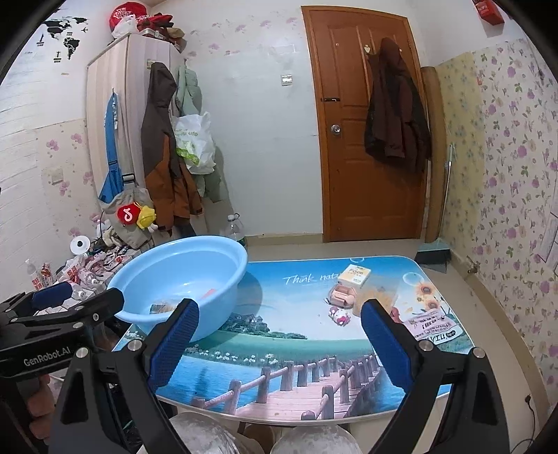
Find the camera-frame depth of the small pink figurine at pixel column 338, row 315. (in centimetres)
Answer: It's 30.0 centimetres away.
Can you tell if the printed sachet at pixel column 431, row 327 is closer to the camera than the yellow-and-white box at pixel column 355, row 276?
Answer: yes
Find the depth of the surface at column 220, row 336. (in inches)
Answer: I'd say 11.8 inches.
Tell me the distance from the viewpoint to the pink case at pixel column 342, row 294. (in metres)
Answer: Estimated at 0.331 metres.
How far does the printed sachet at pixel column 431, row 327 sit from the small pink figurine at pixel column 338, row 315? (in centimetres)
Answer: Roughly 15.3 centimetres.
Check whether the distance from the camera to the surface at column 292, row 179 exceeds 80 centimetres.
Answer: yes
